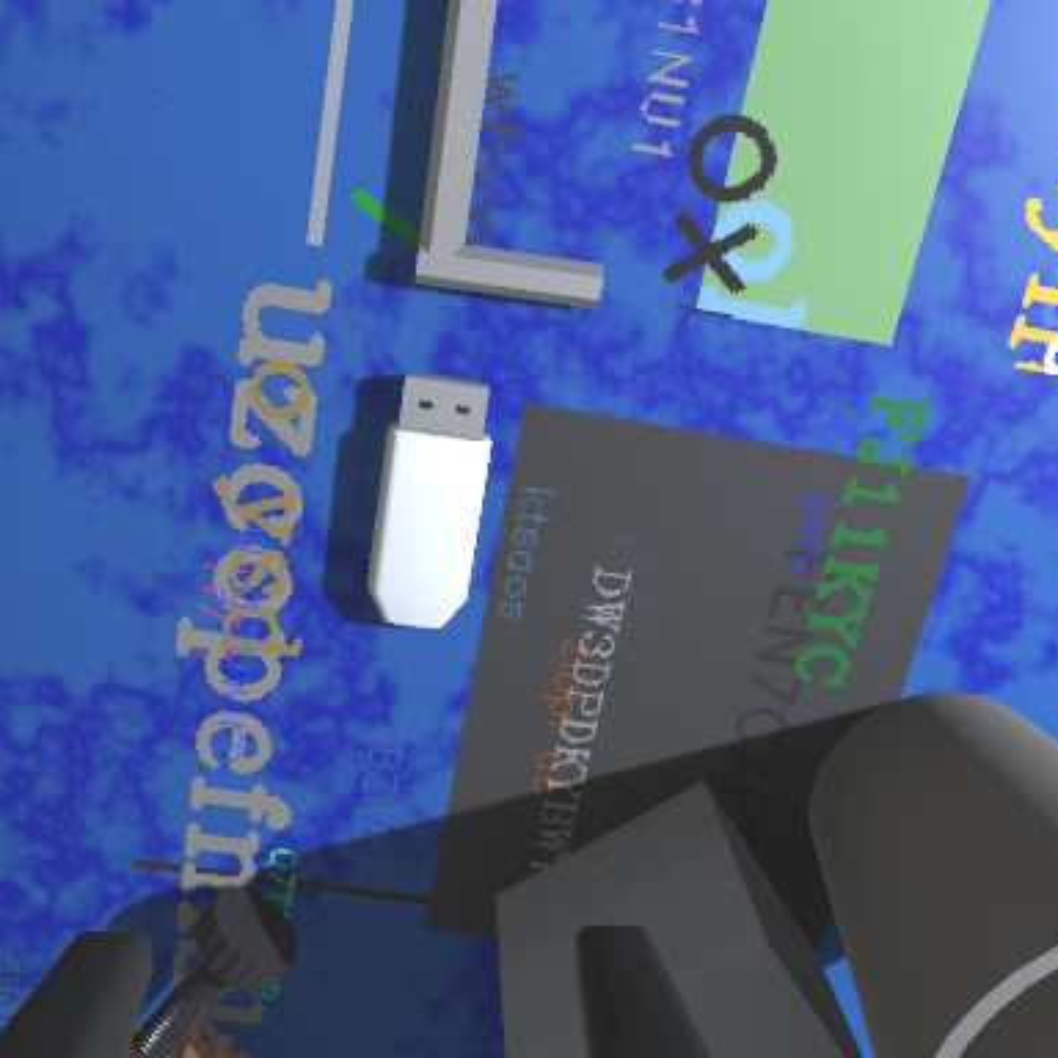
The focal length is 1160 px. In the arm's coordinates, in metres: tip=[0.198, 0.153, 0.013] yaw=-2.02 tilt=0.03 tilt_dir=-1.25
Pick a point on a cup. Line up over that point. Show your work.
Cup: pixel (998, 891)
Going straight down, the gripper lands at: (404, 545)
Error right in the picture: about 0.081 m
Error up in the picture: about -0.032 m
Picture right, in the arm's axes = (cos(yaw), sin(yaw)) = (cos(-2.02), sin(-2.02)) = (-0.434, -0.901)
Picture up, in the arm's axes = (-sin(yaw), cos(yaw)) = (0.901, -0.434)
Move = error right * picture right + error up * picture up = 0.081 * (-0.434, -0.901) + (-0.032) * (0.901, -0.434) = (-0.064, -0.059) m
Target = tip + move = (0.198, 0.153) + (-0.064, -0.059) = (0.134, 0.094) m
Distance to move = sqrt((-0.064)^2 + (-0.059)^2) = 0.087 m
Lined up before moving (within 0.02 m)? 0.087 >= 0.02, so no
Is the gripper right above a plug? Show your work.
Plug: pixel (431, 500)
Going straight down, the gripper lands at: (404, 545)
Error right in the picture: about 0.004 m
Error up in the picture: about 0.008 m
Picture right, in the arm's axes = (cos(yaw), sin(yaw)) = (cos(-2.02), sin(-2.02)) = (-0.434, -0.901)
Picture up, in the arm's axes = (-sin(yaw), cos(yaw)) = (0.901, -0.434)
Move = error right * picture right + error up * picture up = 0.004 * (-0.434, -0.901) + 0.008 * (0.901, -0.434) = (0.005, -0.007) m
Target = tip + move = (0.198, 0.153) + (0.005, -0.007) = (0.203, 0.146) m
Distance to move = sqrt(0.005^2 + (-0.007)^2) = 0.009 m
Lined up (within 0.02 m)? 0.009 < 0.02, so yes
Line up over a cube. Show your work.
Cube: pixel (692, 927)
Going straight down, the gripper lands at: (404, 545)
Error right in the picture: about 0.046 m
Error up in the picture: about -0.058 m
Picture right, in the arm's axes = (cos(yaw), sin(yaw)) = (cos(-2.02), sin(-2.02)) = (-0.434, -0.901)
Picture up, in the arm's axes = (-sin(yaw), cos(yaw)) = (0.901, -0.434)
Move = error right * picture right + error up * picture up = 0.046 * (-0.434, -0.901) + (-0.058) * (0.901, -0.434) = (-0.072, -0.016) m
Target = tip + move = (0.198, 0.153) + (-0.072, -0.016) = (0.126, 0.137) m
Distance to move = sqrt((-0.072)^2 + (-0.016)^2) = 0.074 m
Lined up before moving (within 0.02 m)? 0.074 >= 0.02, so no
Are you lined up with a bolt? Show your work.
Bolt: pixel (232, 954)
Going straight down, the gripper lands at: (404, 545)
Error right in the picture: about -0.034 m
Error up in the picture: about -0.075 m
Picture right, in the arm's axes = (cos(yaw), sin(yaw)) = (cos(-2.02), sin(-2.02)) = (-0.434, -0.901)
Picture up, in the arm's axes = (-sin(yaw), cos(yaw)) = (0.901, -0.434)
Move = error right * picture right + error up * picture up = -0.034 * (-0.434, -0.901) + (-0.075) * (0.901, -0.434) = (-0.053, 0.063) m
Target = tip + move = (0.198, 0.153) + (-0.053, 0.063) = (0.145, 0.216) m
Distance to move = sqrt((-0.053)^2 + 0.063^2) = 0.082 m
Lined up (within 0.02 m)? 0.082 >= 0.02, so no
